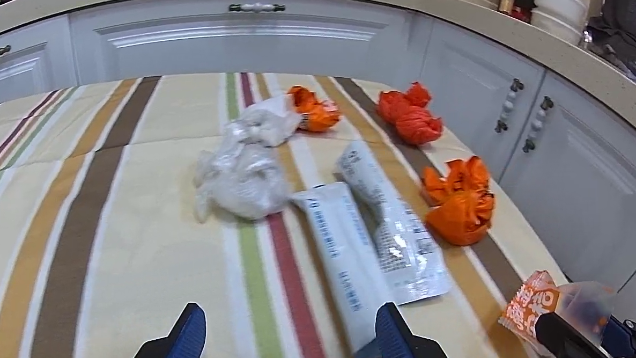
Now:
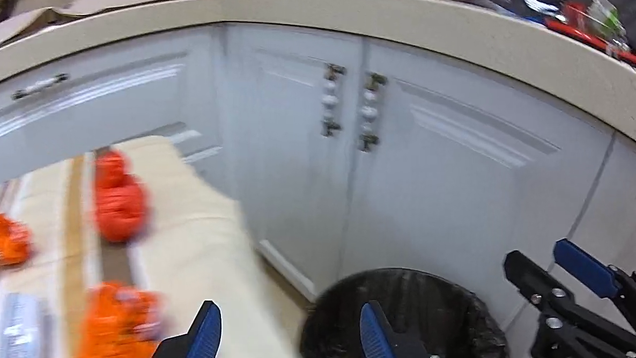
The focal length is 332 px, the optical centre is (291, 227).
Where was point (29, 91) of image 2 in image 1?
[246, 8]
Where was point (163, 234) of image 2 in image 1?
[441, 151]
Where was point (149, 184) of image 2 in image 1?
hidden
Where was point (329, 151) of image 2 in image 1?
[492, 143]
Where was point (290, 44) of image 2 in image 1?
[480, 51]
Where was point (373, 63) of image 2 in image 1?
[546, 88]
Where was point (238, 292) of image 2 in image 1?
[503, 198]
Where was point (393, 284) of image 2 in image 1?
hidden
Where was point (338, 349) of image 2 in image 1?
hidden
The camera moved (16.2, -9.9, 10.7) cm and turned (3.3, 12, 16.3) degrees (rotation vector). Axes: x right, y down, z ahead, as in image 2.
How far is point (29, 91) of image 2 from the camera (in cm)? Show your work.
Same point in image 1: (246, 8)
Lens distortion: too large to triangulate
Depth by eye ≈ 42.5 cm
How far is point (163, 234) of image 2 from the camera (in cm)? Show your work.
Same point in image 1: (441, 151)
Lens distortion: too large to triangulate
Depth by eye ≈ 24.0 cm
